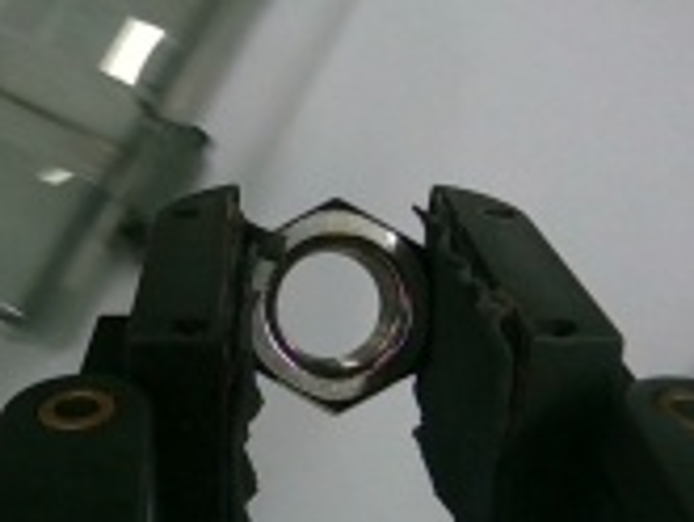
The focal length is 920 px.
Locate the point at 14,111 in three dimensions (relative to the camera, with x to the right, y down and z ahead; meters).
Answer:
(-0.078, -0.035, 0.206)

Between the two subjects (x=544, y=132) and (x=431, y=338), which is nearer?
(x=431, y=338)

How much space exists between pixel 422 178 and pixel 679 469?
0.155m

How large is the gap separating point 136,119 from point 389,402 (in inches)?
3.15

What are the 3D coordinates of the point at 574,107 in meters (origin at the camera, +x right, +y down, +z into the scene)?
(0.052, -0.036, 0.218)

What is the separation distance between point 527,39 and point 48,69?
11.2cm

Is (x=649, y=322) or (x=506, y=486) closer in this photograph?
(x=506, y=486)

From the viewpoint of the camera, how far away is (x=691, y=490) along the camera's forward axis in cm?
5.8

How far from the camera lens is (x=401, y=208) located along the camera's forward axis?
20.9 centimetres

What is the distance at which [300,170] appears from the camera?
20.9 cm

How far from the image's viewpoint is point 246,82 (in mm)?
213

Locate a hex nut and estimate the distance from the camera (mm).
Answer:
(334, 305), 201 mm

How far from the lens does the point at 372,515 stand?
19.2 centimetres

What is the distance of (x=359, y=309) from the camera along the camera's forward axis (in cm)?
20.1

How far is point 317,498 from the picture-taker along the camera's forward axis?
0.192 m

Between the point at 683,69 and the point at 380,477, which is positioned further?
the point at 683,69

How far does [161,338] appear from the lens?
7.3 cm

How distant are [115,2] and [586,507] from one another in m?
0.181
